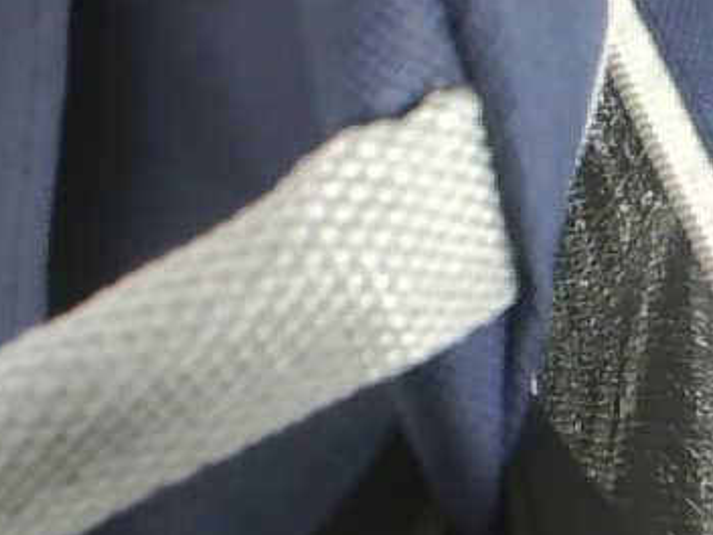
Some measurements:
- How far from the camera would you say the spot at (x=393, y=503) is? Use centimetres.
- approximately 8.9 cm
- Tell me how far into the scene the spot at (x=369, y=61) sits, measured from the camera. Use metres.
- approximately 0.085 m
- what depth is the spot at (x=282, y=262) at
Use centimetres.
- approximately 8.4 cm
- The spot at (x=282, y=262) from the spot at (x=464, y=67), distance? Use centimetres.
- approximately 2.4 cm
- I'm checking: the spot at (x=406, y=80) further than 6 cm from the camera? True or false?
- true
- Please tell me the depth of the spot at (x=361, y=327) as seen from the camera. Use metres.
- approximately 0.085 m
